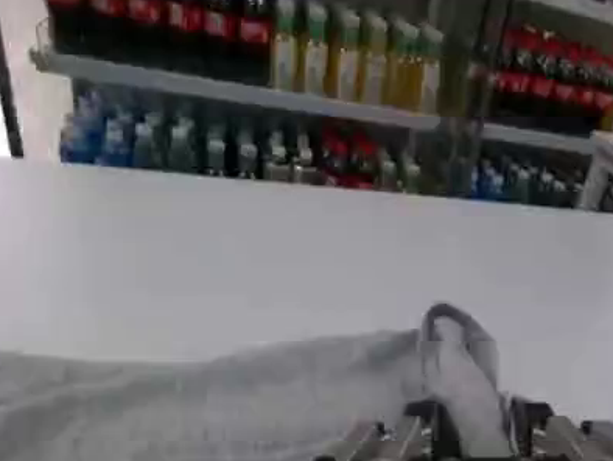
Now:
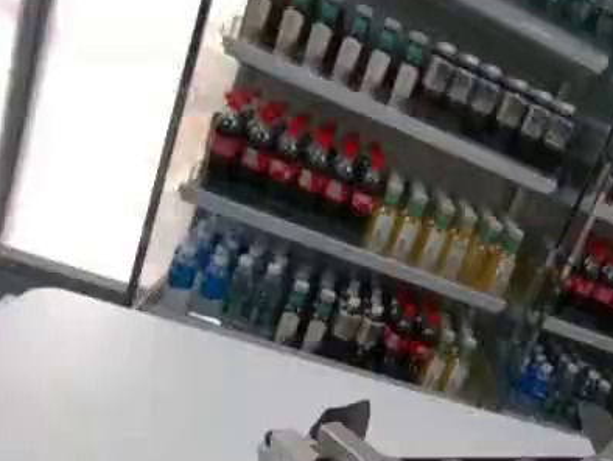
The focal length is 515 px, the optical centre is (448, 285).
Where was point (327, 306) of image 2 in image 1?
[250, 161]
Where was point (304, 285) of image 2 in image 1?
[218, 145]
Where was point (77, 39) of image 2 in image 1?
out of view
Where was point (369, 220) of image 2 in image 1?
[267, 52]
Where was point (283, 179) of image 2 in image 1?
[151, 21]
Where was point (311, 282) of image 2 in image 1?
[227, 141]
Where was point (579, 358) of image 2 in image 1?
[530, 165]
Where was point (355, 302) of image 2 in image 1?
[280, 152]
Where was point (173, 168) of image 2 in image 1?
[8, 29]
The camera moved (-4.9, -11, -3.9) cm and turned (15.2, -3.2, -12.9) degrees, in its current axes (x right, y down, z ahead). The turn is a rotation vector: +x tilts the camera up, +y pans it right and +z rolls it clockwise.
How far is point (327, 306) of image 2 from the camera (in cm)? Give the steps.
Match in image 1: (250, 161)
Lens distortion: small
Corrected for the turn = (250, 161) rotated by (-15.2, 3.2, 12.9) degrees = (305, 264)
Parallax in y = 264 - 306 = -42 px
Pixels from centre = 264 - 285 = -21 px
Depth = (focal length * move down - pixels from centre * move ahead) / parallax = (515 * (-11) - (-21) * (-3.9)) / (-42) = (-5665 - 81.9) / (-42) = -5746.9 / (-42) = 136.8 cm
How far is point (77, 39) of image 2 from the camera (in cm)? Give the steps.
Match in image 1: out of view, so can't triangulate
Depth by eye: about 160.5 cm
